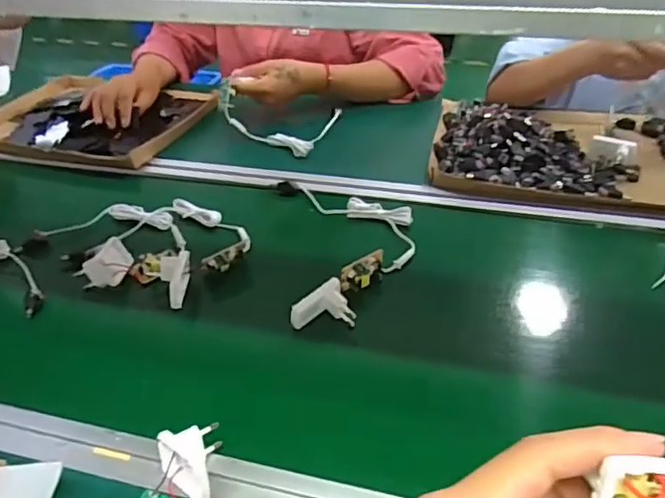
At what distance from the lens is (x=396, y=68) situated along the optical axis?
99.9 cm

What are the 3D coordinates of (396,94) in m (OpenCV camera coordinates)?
(0.114, -0.276, 1.011)

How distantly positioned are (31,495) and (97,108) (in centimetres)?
69.3

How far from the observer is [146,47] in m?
1.204

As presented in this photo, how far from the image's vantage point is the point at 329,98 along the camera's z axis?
3.336 feet

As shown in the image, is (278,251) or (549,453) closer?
(549,453)

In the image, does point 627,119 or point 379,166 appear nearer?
point 627,119

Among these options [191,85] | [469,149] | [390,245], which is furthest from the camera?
[191,85]

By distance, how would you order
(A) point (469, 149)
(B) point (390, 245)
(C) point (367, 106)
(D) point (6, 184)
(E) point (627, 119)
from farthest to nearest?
(D) point (6, 184) > (C) point (367, 106) > (E) point (627, 119) > (A) point (469, 149) > (B) point (390, 245)

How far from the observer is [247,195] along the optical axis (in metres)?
0.779

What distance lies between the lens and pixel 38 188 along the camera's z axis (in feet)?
4.818

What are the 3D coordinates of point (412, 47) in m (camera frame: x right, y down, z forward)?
(0.145, -0.365, 1.020)

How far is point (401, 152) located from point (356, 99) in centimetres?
14.0

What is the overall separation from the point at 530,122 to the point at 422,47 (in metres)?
0.295

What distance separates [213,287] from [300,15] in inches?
19.03

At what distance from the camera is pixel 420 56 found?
3.313 feet

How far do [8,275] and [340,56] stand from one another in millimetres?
699

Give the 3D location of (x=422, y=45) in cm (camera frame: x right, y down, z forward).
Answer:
(16.2, -36.8, 102.1)

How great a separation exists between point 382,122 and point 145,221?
0.500 m

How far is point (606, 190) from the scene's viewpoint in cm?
72.7

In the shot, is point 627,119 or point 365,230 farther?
point 627,119

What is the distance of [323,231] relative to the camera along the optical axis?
725 millimetres

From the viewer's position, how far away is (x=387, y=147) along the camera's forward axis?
42.17 inches
